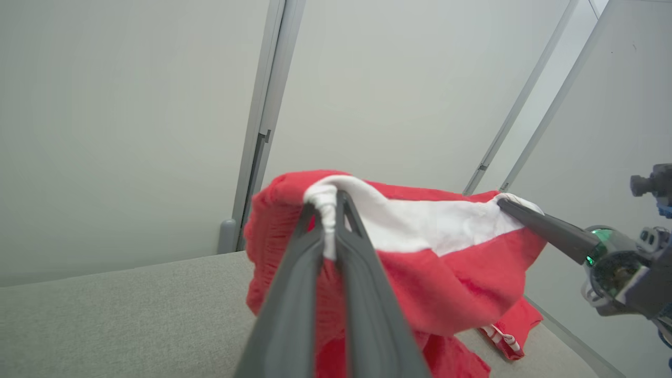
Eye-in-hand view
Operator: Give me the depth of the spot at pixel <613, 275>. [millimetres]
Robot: 195 mm
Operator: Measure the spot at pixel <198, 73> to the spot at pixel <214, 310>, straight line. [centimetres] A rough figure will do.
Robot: 42 cm
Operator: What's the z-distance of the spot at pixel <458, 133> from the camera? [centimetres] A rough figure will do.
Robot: 102 cm
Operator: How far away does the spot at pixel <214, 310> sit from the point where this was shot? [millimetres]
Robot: 322 mm
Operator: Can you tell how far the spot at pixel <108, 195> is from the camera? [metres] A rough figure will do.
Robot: 0.51 m
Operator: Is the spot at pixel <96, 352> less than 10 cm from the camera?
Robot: no
